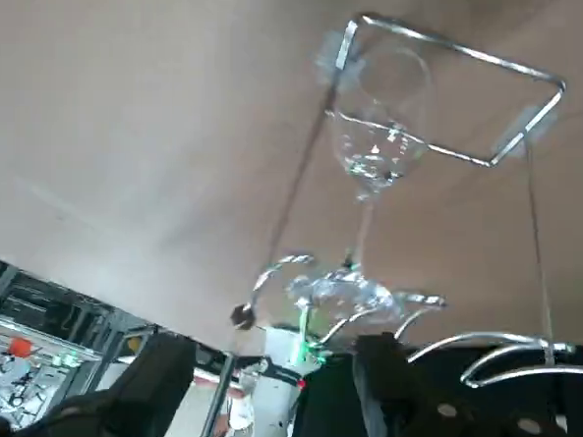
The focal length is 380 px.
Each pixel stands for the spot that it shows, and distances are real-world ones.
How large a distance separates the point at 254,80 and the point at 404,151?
7.42 inches

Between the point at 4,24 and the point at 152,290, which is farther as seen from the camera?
the point at 152,290

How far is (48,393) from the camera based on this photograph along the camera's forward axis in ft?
15.602

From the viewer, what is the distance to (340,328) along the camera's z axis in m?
1.037

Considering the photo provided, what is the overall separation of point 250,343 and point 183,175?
1.023 metres

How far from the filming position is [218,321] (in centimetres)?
132.6

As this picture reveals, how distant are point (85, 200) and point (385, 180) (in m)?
0.614

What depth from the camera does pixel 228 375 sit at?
1.717 meters

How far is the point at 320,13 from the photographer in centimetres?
33.2

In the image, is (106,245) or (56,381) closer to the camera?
(106,245)

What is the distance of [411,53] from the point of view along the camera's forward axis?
0.340m

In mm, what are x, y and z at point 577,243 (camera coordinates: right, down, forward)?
(380, 33, 491)

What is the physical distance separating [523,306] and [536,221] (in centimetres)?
27.2

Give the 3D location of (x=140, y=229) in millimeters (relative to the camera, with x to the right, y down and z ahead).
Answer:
(-329, 24, 834)

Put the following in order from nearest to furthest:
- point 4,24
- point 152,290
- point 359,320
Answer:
point 4,24, point 359,320, point 152,290

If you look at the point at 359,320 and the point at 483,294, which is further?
the point at 359,320

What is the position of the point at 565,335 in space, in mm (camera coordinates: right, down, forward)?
(535, 228, 721)

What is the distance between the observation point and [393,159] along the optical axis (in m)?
0.455

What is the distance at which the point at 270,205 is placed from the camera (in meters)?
0.614

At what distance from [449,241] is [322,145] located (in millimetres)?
254

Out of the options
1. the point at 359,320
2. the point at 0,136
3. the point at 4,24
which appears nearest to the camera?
the point at 4,24

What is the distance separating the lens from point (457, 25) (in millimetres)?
309

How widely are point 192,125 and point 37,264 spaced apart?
3.702ft
